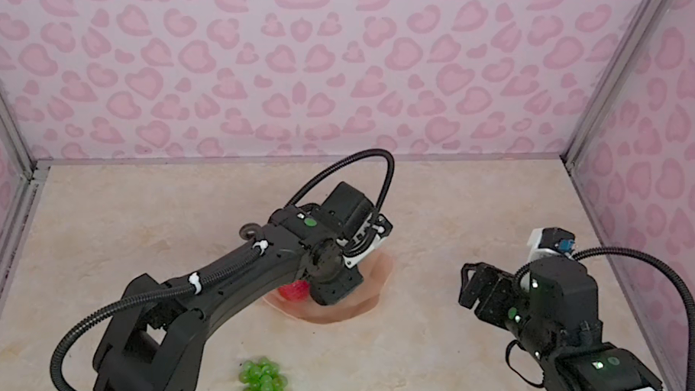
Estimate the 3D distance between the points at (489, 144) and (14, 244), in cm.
101.2
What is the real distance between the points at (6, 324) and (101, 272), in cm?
18.1
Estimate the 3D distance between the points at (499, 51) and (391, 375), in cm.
63.0
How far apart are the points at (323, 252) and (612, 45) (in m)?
0.768
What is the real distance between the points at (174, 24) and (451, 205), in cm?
65.0
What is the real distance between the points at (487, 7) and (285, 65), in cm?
37.4
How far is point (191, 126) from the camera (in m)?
1.210
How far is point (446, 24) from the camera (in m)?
1.033
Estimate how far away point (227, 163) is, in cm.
123.7
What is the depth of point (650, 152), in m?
1.037
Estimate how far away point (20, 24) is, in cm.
102.0
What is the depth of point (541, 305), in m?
0.629
